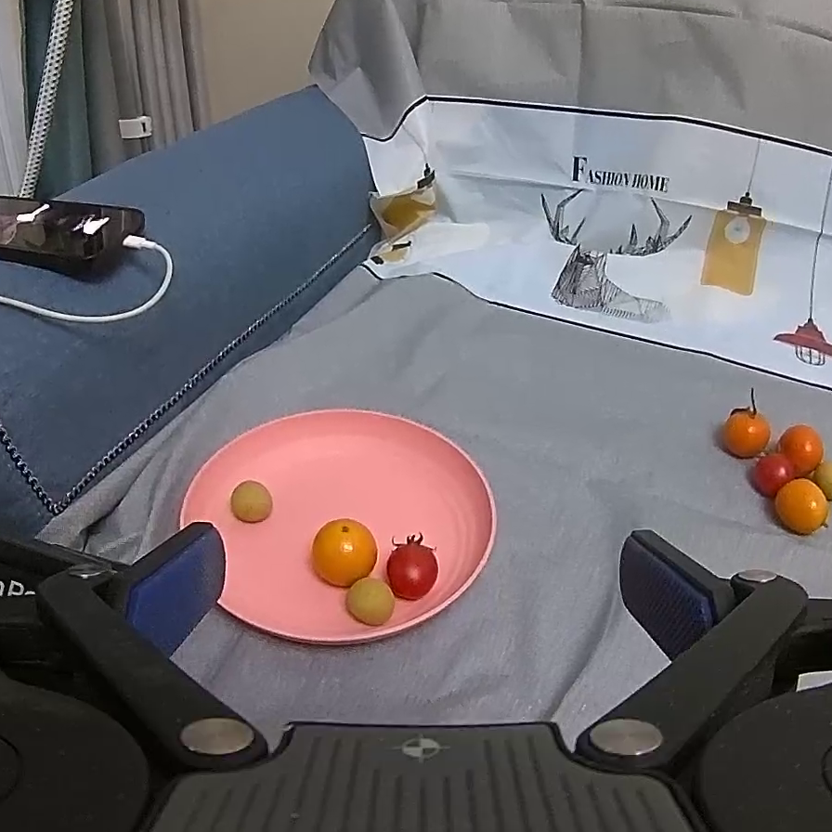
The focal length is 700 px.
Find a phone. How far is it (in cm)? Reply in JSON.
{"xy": [60, 234], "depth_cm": 43.3}
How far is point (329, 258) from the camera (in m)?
0.704
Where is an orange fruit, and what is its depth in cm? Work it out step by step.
Position in the image: (344, 552)
Opposite edges: (326, 523), (359, 579)
Apparent size = √((359 - 326)² + (579 - 523)²) = 65 px
Physical size ≈ 3.8 cm
Depth = focal length · physical size / apparent size = 700 · 3.8 / 65 = 40.9 cm
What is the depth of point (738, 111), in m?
0.660
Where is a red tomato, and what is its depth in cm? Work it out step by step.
Position in the image: (411, 569)
Opposite edges: (395, 545), (427, 593)
Apparent size = √((427 - 395)² + (593 - 545)²) = 58 px
Physical size ≈ 3.5 cm
Depth = focal length · physical size / apparent size = 700 · 3.5 / 58 = 42.2 cm
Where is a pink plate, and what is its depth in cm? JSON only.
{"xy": [391, 473], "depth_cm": 48.4}
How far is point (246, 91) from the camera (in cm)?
112.9
